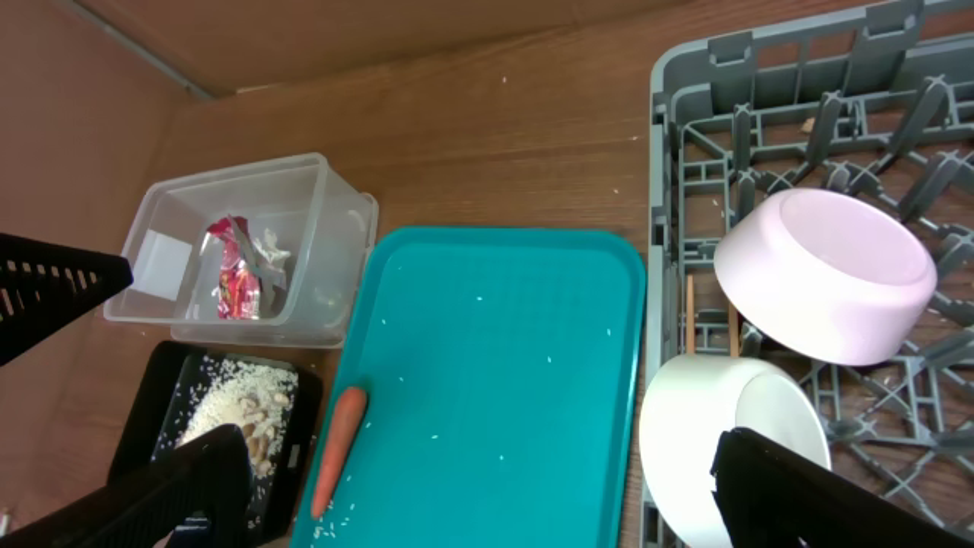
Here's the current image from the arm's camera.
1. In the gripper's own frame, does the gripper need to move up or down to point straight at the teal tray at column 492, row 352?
down
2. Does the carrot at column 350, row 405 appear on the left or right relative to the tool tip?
left
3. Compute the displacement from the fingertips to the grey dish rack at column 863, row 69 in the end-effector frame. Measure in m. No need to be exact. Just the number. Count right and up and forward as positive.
[0.28, 0.06, 0.32]
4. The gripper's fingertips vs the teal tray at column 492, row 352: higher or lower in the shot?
lower
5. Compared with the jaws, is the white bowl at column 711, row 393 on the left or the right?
right
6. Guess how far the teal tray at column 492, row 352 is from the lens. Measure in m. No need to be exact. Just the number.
0.47
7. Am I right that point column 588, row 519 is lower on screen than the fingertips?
yes
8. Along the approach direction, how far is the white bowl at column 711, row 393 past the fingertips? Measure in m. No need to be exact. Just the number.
0.15
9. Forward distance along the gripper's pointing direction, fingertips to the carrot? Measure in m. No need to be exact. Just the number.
0.32
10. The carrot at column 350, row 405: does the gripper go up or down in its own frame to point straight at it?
down
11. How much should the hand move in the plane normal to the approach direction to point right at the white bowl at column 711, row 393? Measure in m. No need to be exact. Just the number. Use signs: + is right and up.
[0.13, -0.11]
